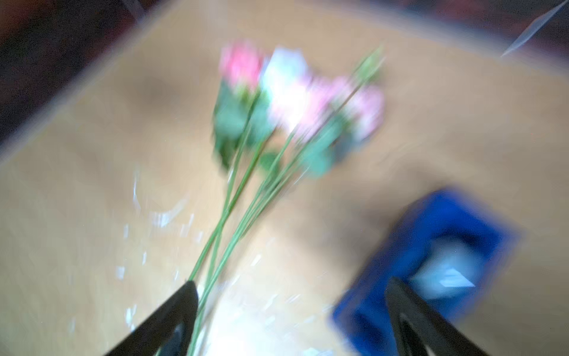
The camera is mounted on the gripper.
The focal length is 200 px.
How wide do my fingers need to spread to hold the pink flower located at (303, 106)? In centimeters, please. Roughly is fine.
around 6 cm
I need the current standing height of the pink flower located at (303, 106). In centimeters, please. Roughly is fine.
around 6 cm
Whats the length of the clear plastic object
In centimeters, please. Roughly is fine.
around 5 cm
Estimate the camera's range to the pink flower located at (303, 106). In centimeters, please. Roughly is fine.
around 23 cm
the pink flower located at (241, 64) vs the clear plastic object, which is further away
the pink flower
